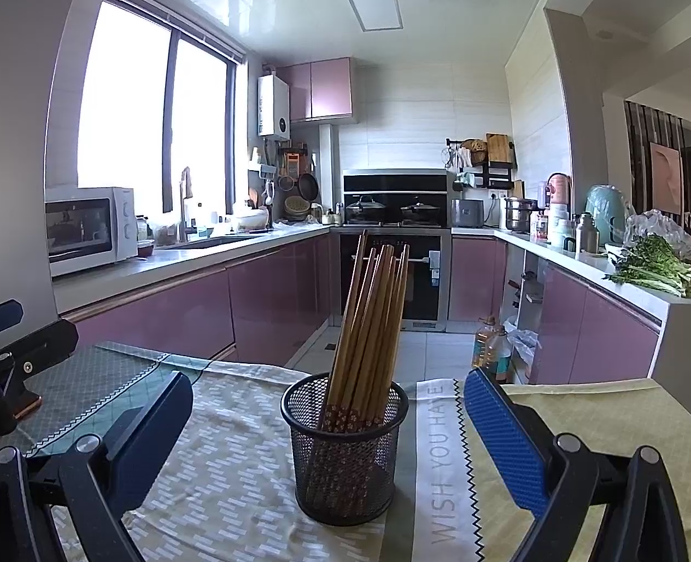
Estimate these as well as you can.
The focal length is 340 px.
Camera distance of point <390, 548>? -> 18.2 centimeters
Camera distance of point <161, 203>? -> 168.4 centimeters
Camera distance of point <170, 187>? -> 172.6 centimeters
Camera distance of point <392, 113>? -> 270.2 centimeters
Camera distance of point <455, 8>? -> 155.0 centimeters
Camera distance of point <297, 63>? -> 250.7 centimeters
